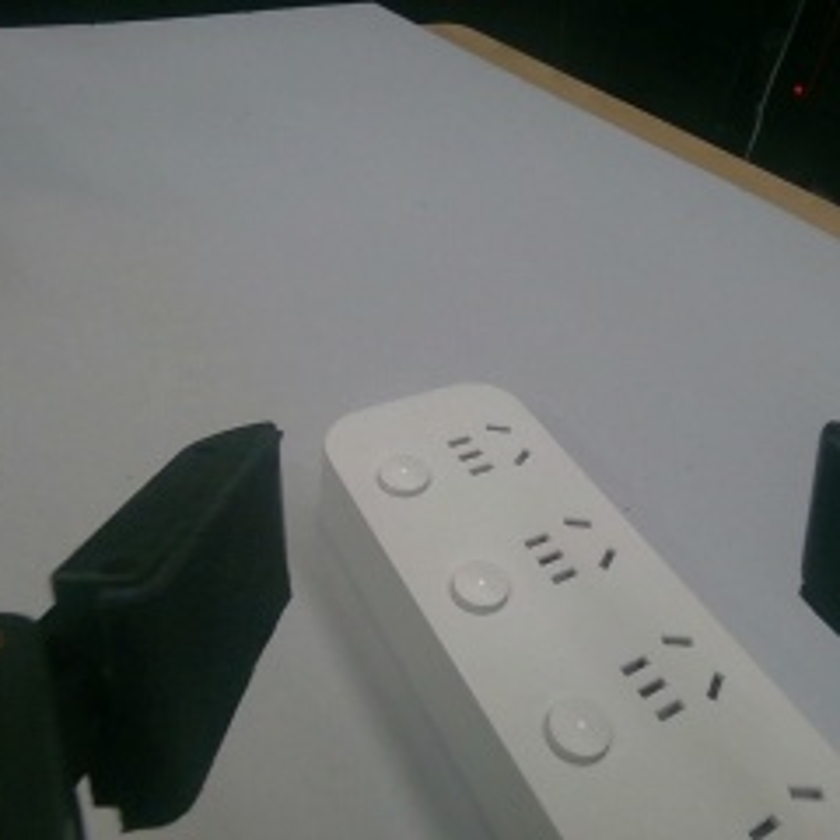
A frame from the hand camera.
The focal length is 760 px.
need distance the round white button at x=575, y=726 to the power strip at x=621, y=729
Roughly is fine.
about 0.01 meters

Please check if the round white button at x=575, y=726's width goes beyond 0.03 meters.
nope

